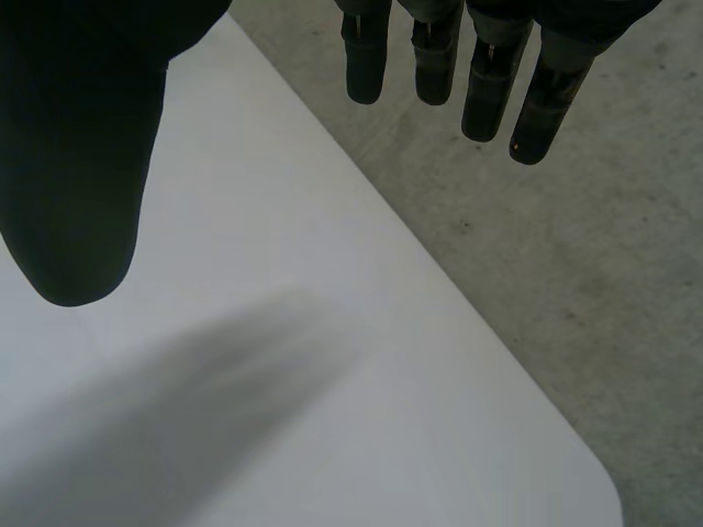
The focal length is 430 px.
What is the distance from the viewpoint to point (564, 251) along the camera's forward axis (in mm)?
622

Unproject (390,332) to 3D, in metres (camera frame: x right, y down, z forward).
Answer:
(0.047, 0.079, 0.477)

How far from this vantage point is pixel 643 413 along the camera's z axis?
608mm

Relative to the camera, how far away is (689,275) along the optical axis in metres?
0.56

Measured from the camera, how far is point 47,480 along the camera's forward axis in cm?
20.3

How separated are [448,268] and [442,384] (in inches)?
10.57

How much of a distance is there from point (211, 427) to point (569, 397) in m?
0.58

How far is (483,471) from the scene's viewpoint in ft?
1.41

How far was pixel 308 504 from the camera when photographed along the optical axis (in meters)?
0.28

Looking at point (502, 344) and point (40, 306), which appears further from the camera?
point (502, 344)

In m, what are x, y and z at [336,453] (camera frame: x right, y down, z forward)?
(-0.008, 0.143, 0.318)

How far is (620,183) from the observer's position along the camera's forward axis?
574mm

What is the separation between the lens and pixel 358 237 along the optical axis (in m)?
0.57

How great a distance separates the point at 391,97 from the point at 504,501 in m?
0.58

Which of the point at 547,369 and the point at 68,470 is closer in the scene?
the point at 68,470

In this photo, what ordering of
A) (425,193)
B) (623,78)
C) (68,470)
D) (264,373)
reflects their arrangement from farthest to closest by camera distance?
(425,193) → (623,78) → (264,373) → (68,470)

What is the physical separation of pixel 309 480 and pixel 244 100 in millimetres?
523

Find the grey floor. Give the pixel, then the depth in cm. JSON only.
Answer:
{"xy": [572, 253], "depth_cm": 61.6}
